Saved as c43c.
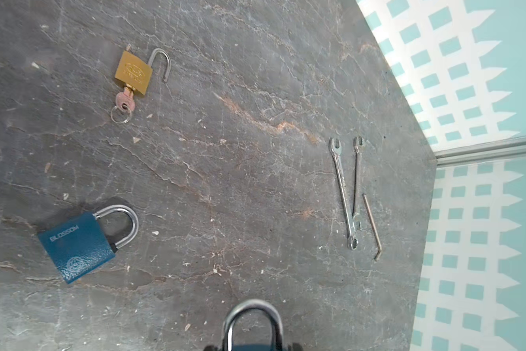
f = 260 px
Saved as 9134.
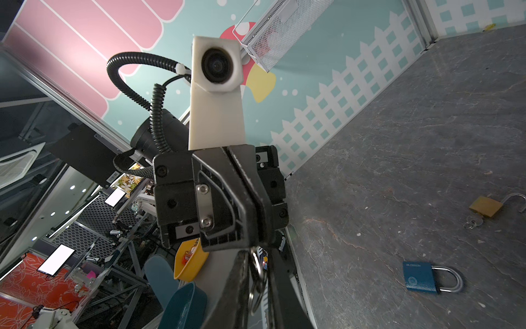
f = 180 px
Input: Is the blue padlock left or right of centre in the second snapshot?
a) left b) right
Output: b
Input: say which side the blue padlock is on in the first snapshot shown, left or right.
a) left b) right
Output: a
